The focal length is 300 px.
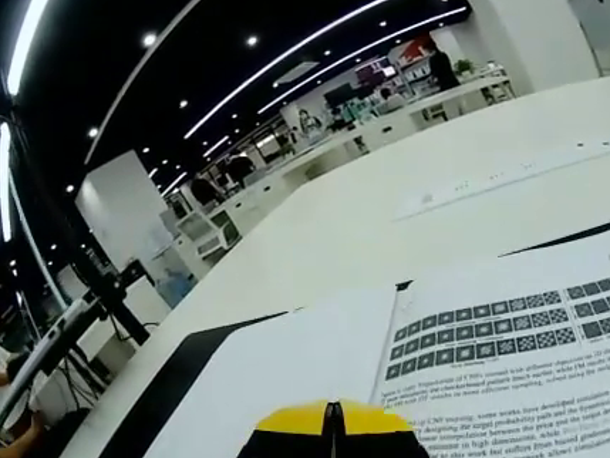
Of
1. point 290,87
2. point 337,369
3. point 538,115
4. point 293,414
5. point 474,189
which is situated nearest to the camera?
point 293,414

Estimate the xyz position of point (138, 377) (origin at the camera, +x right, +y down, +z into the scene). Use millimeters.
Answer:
(-237, 194, 333)

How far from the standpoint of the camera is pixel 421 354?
0.126 metres

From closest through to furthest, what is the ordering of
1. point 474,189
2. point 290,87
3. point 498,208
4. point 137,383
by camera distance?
point 498,208, point 474,189, point 137,383, point 290,87

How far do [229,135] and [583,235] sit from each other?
20.608ft

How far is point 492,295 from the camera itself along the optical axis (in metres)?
0.131

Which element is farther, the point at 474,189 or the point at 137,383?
the point at 137,383

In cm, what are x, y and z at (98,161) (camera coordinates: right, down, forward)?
(-345.1, -126.3, 410.7)

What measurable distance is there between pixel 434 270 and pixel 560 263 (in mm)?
92

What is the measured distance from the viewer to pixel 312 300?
25.7cm

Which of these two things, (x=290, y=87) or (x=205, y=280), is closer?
(x=205, y=280)

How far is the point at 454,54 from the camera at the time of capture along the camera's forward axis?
4.999 metres

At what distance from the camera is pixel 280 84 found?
19.112ft

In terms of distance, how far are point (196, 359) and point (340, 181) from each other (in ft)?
1.787

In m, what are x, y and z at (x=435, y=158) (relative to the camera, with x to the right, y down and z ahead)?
(0.215, -0.124, 0.462)

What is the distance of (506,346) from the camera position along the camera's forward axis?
99mm

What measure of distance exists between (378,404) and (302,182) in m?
2.715

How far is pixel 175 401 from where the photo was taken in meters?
0.225

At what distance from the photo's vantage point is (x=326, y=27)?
4184mm

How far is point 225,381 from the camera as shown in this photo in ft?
0.687

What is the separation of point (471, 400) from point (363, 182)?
0.510 meters

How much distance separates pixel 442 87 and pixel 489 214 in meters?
4.267
